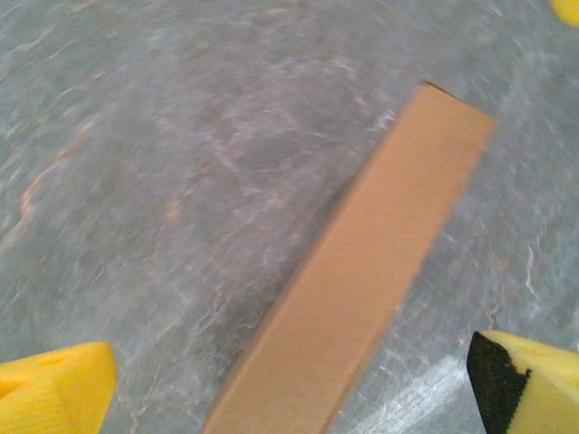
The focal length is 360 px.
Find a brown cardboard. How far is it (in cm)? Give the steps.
Location: (286, 386)
Opposite edges: (310, 253), (397, 305)
Size in the image = sqrt((397 - 310)**2 + (305 - 253)**2) = 101 px
Physical size ~ 4.2 cm
Depth = focal length * physical size / size in the image = 360 * 4.2 / 101 = 15.0 cm
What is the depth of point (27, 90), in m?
0.30
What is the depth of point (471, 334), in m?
0.29
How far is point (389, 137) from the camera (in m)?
0.17
